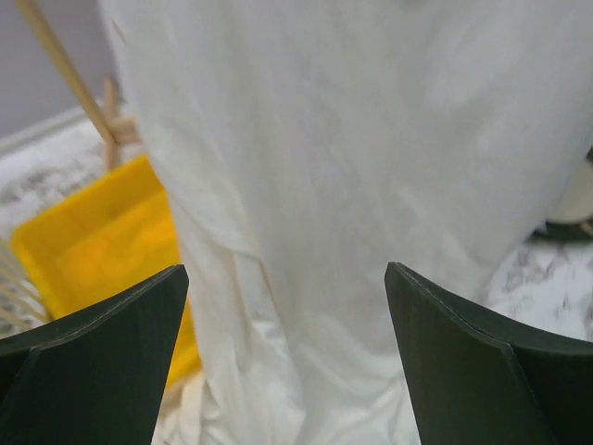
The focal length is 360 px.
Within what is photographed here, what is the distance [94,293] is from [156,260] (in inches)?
3.00

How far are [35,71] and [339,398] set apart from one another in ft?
1.971

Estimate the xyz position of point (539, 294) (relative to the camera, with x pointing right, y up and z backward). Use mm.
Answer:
(280, -78, -417)

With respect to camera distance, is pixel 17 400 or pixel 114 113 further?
pixel 114 113

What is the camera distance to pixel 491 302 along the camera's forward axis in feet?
1.355

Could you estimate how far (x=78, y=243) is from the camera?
0.444 m

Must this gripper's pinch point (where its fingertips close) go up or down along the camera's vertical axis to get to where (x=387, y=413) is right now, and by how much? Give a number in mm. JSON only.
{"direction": "down", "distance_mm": 161}

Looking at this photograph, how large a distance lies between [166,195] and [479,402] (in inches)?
18.80

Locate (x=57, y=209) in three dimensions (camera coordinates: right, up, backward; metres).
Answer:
(-0.270, 0.019, -0.402)

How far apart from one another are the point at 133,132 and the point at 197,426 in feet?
1.329

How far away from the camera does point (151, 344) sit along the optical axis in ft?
0.376

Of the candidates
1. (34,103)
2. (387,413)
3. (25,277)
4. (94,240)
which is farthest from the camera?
(34,103)

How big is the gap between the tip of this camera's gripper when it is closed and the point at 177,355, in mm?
284

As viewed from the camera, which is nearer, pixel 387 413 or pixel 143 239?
pixel 387 413

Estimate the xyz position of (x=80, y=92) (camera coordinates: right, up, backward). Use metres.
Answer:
(-0.275, 0.169, -0.451)

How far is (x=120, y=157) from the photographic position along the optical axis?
1.728 ft

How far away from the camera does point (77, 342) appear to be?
0.256ft

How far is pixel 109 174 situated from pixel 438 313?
1.421 feet

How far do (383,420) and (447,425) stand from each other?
297mm

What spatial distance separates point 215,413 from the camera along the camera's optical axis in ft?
1.149

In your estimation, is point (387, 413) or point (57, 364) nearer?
point (57, 364)

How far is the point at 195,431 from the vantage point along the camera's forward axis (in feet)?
1.124

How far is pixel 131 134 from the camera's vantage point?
53.1 centimetres

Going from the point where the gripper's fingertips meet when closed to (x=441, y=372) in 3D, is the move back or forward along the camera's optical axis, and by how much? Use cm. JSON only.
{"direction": "back", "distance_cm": 6.0}

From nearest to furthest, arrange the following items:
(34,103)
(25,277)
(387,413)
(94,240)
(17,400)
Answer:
(17,400), (387,413), (25,277), (94,240), (34,103)

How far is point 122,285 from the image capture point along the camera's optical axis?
42.0 cm

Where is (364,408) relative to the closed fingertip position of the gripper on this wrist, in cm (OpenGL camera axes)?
(7.0, -15.6, -19.9)
